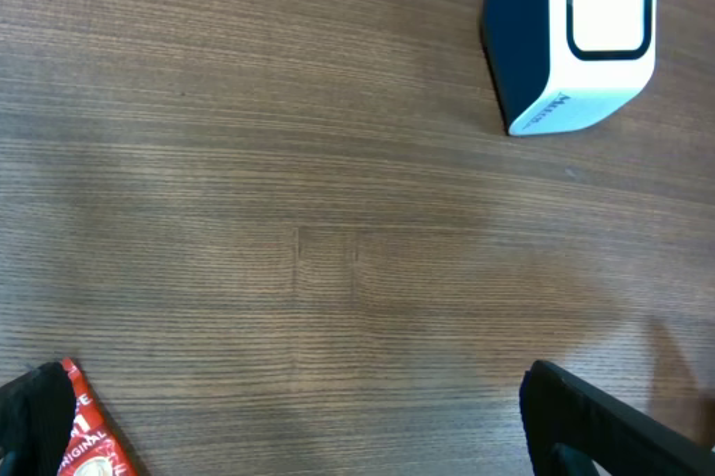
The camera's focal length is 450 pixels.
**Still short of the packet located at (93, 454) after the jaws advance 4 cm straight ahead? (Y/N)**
Y.

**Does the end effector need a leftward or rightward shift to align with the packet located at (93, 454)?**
Left.

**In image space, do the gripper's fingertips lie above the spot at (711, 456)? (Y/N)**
Y.

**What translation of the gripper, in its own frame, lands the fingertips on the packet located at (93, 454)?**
Left 9.5 cm, then down 11.3 cm, then forward 6.8 cm.

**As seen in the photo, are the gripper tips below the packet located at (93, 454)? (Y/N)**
N.

